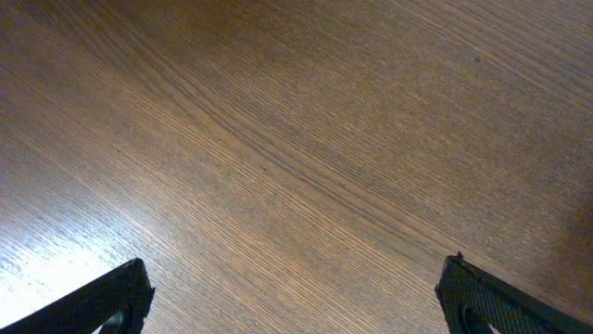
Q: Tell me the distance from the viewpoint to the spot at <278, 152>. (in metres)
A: Roughly 0.250 m from the viewpoint.
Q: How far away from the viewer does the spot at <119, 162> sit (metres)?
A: 0.263 m from the camera.
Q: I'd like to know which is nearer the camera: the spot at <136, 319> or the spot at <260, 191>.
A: The spot at <136, 319>, I think.
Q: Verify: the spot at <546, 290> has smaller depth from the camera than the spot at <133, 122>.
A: Yes
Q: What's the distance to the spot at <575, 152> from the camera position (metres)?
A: It's roughly 0.227 m from the lens.
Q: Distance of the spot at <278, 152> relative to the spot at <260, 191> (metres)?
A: Best guess: 0.035 m.
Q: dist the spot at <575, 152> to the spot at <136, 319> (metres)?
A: Just about 0.300 m.
